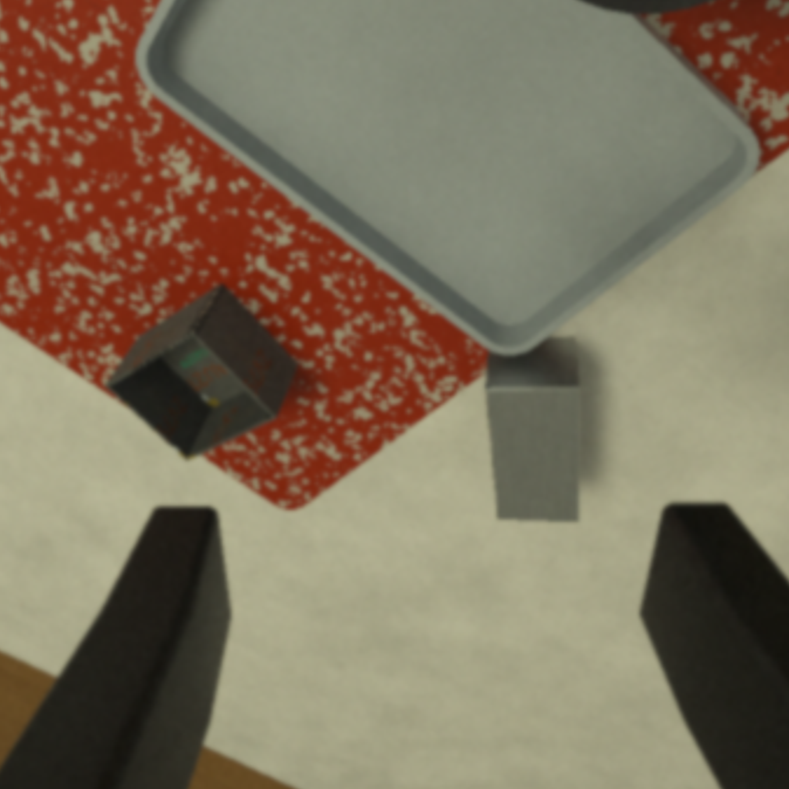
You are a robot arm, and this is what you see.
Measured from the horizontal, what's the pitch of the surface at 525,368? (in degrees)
90
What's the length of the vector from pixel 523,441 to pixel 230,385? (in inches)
6
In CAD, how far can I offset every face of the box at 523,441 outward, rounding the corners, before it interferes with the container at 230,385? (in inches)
4
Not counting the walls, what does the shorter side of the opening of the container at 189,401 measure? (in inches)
2
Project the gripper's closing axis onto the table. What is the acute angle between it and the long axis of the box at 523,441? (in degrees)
81
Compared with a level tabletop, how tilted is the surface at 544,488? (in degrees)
0
